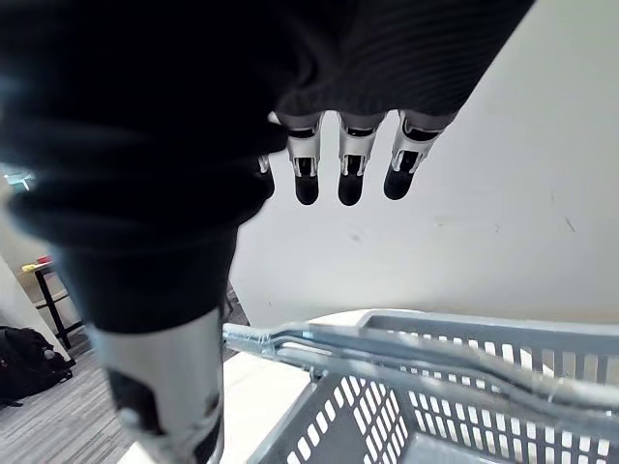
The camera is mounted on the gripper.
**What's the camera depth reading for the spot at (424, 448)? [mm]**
369 millimeters

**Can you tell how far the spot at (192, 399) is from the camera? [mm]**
100 millimeters

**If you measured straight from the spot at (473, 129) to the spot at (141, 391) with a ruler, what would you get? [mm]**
551 millimeters

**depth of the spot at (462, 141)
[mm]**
484 millimeters

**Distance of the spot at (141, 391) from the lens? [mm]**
92 millimeters

